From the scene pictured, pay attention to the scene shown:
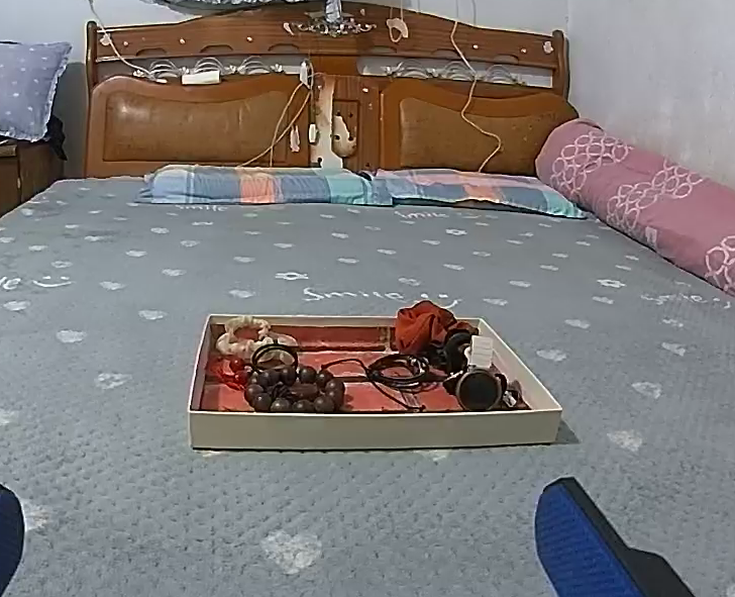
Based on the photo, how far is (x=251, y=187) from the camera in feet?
5.571

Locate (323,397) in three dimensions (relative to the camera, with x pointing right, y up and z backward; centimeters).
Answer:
(-3.9, -9.0, -56.6)

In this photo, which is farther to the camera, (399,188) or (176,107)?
(176,107)

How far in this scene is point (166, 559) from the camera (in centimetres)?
36.1

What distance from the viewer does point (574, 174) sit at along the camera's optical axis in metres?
1.885

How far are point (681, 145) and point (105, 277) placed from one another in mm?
1553

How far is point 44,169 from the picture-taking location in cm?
188.2

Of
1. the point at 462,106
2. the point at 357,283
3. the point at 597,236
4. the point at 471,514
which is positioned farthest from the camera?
the point at 462,106

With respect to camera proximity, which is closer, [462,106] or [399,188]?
[399,188]

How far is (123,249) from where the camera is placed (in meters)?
1.133

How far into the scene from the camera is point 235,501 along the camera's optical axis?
0.433 meters

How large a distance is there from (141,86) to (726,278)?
1886 millimetres

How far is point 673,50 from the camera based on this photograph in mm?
1596

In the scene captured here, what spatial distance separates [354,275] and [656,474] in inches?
25.54

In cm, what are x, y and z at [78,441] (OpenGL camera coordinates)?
(-23.9, -12.0, -47.2)

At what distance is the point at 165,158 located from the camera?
198.1cm

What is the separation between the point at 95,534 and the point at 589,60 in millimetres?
2270

